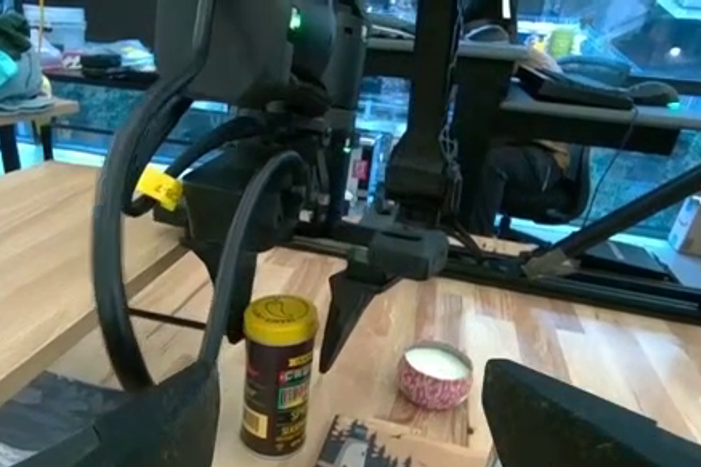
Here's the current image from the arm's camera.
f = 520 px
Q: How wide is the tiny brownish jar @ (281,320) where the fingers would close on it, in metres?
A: 0.043
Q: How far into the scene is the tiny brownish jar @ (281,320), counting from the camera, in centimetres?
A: 32.7
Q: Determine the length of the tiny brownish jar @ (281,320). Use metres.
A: 0.116
